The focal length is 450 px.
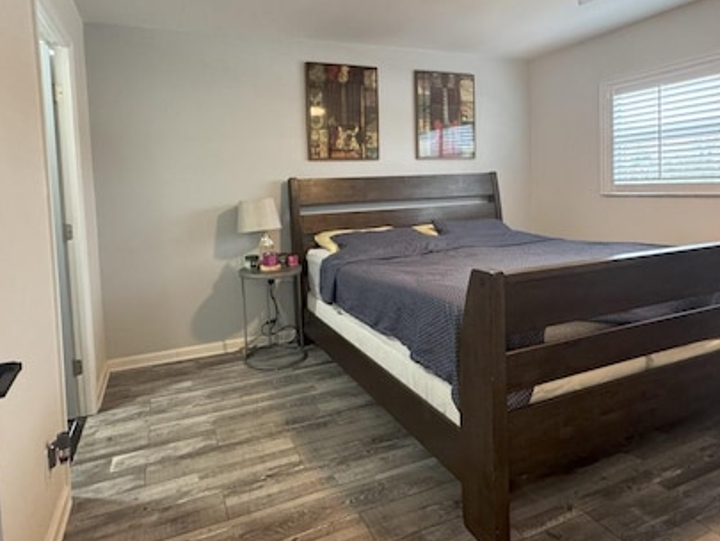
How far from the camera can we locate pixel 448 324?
1.73m

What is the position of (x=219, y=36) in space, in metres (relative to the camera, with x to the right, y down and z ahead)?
(-1.07, -1.78, 3.16)

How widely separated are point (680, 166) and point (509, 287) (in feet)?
9.00

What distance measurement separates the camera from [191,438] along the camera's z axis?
2410mm

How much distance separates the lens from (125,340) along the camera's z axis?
3.25 meters

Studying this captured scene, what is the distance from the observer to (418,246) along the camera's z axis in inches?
128

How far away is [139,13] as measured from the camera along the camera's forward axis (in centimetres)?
272

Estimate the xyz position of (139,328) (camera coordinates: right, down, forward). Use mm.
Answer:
(-1596, 390, 3276)

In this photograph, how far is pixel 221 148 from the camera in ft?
10.8

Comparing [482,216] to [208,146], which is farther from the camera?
[482,216]

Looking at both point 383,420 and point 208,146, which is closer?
point 383,420

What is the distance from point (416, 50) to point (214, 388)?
316 centimetres

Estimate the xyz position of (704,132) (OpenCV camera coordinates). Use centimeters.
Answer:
(242, -99, 313)

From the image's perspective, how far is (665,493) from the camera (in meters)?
1.93

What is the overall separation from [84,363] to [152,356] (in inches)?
28.7

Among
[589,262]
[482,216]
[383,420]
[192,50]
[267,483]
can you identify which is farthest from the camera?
[482,216]

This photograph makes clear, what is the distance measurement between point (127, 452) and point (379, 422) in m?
1.26

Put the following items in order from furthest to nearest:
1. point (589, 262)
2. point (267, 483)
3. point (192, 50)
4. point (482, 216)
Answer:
point (482, 216)
point (192, 50)
point (267, 483)
point (589, 262)

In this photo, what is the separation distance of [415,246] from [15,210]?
238 cm

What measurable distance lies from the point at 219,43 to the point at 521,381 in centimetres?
307

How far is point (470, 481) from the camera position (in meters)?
1.71

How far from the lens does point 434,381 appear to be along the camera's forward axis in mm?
1885

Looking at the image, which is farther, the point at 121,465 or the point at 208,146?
the point at 208,146
